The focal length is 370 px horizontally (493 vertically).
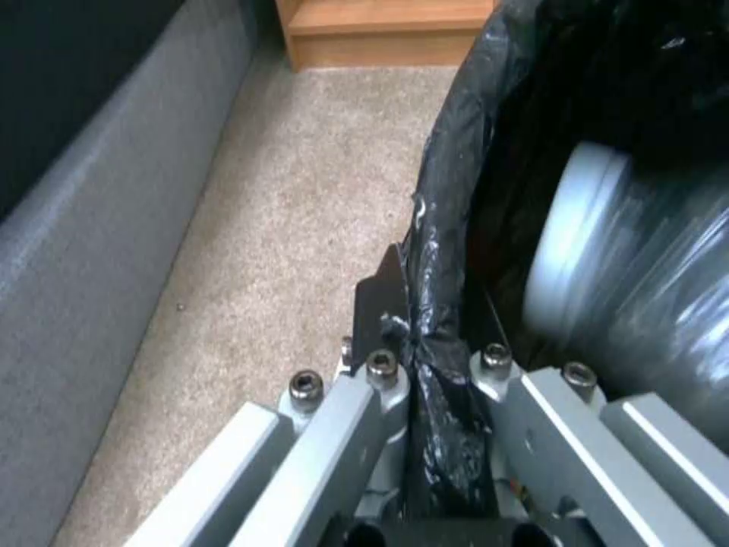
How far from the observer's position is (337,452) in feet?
0.246

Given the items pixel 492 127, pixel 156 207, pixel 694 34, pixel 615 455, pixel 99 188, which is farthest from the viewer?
pixel 156 207

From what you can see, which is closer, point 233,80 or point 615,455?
point 615,455

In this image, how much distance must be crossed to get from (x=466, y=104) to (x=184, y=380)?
0.427 m

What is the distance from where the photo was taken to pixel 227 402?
0.421 metres

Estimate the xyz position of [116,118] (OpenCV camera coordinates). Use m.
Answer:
(-0.275, -0.134, 0.401)

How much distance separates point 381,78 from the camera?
0.664 m

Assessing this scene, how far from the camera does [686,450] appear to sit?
0.073 meters

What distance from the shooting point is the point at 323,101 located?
66.0 centimetres

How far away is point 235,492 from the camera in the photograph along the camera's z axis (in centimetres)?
7.1

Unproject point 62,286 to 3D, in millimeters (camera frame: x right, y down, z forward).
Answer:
(-295, 5, 354)

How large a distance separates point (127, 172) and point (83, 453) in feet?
0.787

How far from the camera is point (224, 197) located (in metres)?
0.577

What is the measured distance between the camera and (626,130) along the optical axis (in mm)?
172

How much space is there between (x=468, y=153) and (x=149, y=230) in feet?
1.531

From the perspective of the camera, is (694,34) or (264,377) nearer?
(694,34)

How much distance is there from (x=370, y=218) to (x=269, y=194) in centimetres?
16.8

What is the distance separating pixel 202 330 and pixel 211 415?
9.3cm

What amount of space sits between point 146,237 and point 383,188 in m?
0.320

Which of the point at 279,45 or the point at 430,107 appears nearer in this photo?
the point at 430,107

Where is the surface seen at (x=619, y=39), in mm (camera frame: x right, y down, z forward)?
(105, -74, 149)

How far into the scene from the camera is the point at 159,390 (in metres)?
0.440

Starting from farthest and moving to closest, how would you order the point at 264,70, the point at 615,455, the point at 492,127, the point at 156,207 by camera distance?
the point at 264,70 > the point at 156,207 > the point at 492,127 > the point at 615,455
